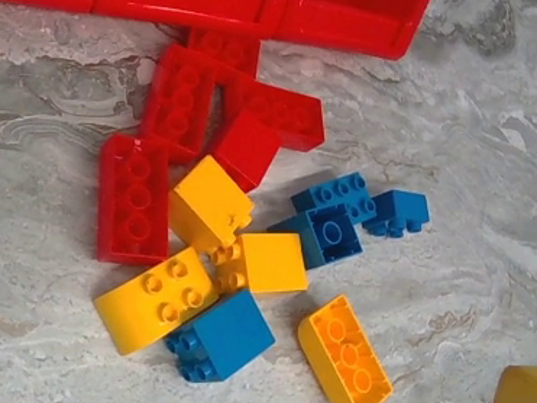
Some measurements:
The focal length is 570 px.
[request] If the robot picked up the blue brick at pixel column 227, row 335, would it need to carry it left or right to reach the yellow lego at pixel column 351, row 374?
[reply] right
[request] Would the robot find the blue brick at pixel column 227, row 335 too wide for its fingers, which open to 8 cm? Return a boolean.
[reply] false
